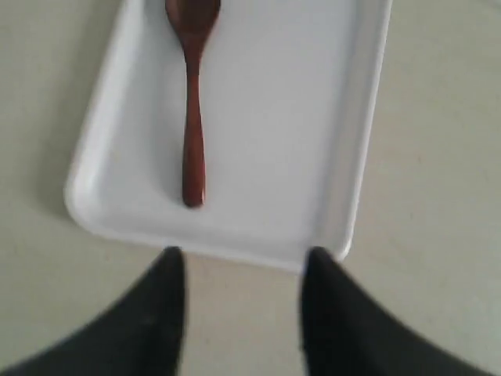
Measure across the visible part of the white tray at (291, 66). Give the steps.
Actual size ≈ 20.2 cm
Opposite edges: (94, 92), (368, 139)
Size in the image = √((368 - 94)² + (139 - 92)²) = 278 px
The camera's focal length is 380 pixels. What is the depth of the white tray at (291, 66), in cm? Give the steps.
Distance = focal length × actual size / size in the image = 380 × 20.2 / 278 = 27.6 cm
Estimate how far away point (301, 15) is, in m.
0.313
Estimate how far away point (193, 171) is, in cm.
26.7
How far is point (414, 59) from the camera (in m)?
0.324
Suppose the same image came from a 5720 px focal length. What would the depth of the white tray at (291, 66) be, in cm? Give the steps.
Distance = focal length × actual size / size in the image = 5720 × 20.2 / 278 = 415.6 cm
